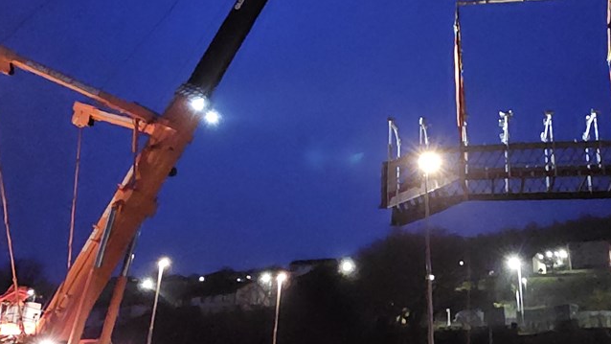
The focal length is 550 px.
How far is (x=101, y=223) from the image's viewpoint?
17.8 meters

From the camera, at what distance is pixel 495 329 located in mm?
57150

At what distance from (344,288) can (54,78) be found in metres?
63.6

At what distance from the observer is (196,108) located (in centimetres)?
1798

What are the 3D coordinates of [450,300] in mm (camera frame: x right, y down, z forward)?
(19188, 16936, 69665)

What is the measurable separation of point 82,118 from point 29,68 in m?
2.00

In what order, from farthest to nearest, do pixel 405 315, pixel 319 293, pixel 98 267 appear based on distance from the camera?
pixel 319 293
pixel 405 315
pixel 98 267

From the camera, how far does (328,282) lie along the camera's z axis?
258ft

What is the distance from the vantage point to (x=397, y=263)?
228 feet

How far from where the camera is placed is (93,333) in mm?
76988

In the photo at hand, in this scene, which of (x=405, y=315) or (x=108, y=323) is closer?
(x=108, y=323)

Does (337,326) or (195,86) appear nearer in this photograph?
(195,86)

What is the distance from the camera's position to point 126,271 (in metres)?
19.0

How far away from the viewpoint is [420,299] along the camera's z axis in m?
64.5

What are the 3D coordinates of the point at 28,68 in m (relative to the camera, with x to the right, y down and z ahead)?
(-7.90, -2.99, 17.55)

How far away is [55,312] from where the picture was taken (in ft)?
58.7

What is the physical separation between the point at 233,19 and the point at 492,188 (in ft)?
38.1

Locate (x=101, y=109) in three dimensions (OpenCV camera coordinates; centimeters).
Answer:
(-625, -194, 1851)

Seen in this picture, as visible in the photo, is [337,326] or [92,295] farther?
[337,326]

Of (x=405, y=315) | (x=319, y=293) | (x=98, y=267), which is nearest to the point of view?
(x=98, y=267)

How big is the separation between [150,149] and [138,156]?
1.40 feet

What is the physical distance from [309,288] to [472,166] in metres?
61.1

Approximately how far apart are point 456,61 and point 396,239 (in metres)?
54.4
